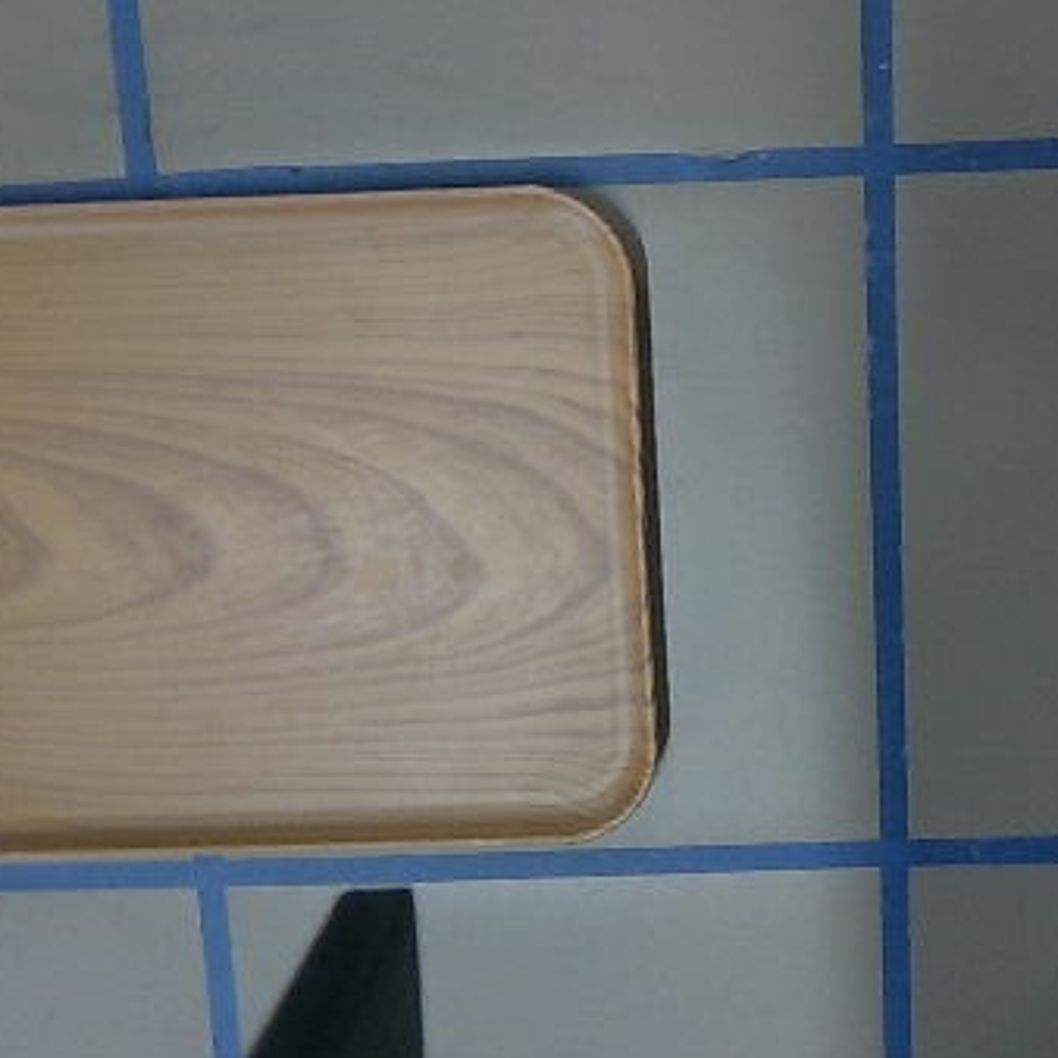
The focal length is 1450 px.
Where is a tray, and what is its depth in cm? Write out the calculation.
Location: (201, 518)
Opposite edges: (185, 203), (207, 850)
Size in pixels = sqrt((207 - 185)^2 + (850 - 203)^2) = 647 px
Physical size: about 22.8 cm
Depth = focal length * physical size / size in pixels = 1450 * 22.8 / 647 = 51.1 cm
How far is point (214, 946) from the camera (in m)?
0.52
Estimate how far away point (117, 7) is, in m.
0.47
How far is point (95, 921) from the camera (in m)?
0.52
